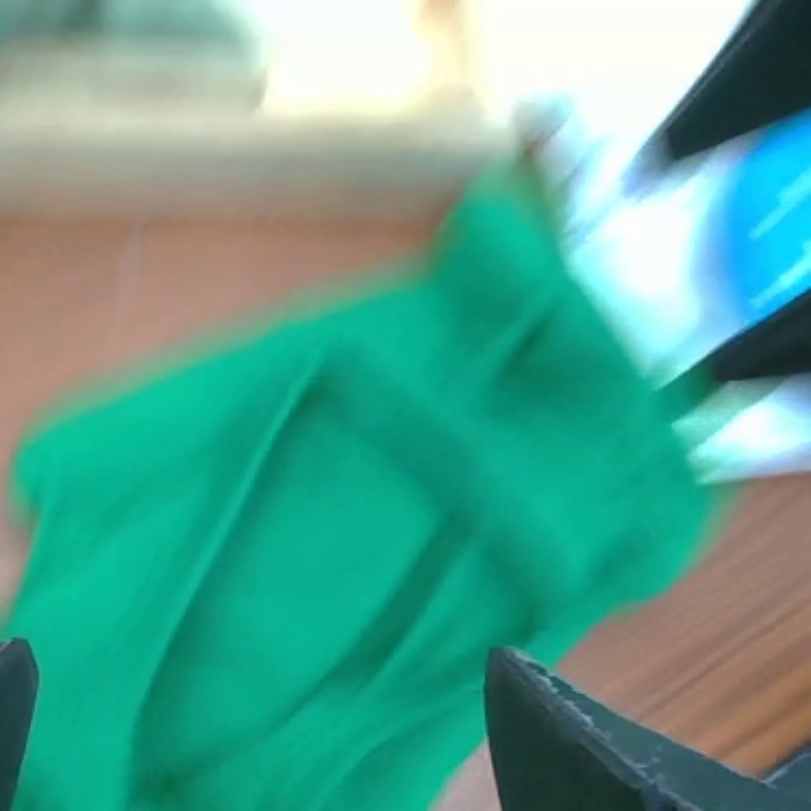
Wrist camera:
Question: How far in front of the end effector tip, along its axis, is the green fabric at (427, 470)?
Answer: about 6.4 inches

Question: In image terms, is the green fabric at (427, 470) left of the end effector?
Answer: no

